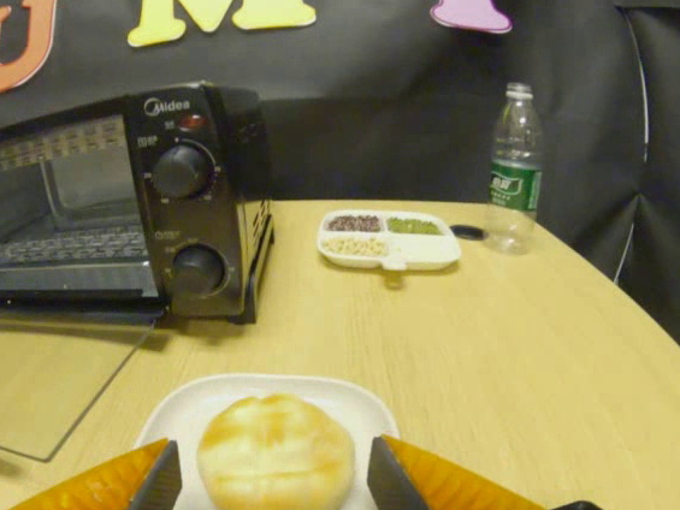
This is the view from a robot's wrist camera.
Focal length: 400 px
Estimate the camera's range to pixel [551, 372]. Answer in centimeters. Leave out the unit.
Answer:
26.4
how far away is pixel [40, 324] from the camera in this shot
Answer in centimeters. Leave out the unit.
Answer:
29.8
Less than 86 cm between the lens and pixel [459, 285]?
Answer:
yes
Does the camera see pixel [188, 367] from a shorter distance than pixel [94, 42]?
Answer:
yes
Which of pixel [290, 60] and pixel [201, 411] is at the front, depth-wise?
Answer:
pixel [201, 411]
